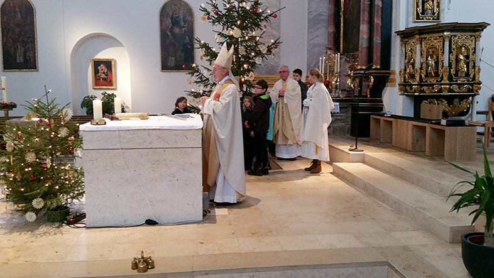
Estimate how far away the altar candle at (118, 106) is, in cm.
447.1
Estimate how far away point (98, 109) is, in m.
4.38
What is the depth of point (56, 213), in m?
4.51
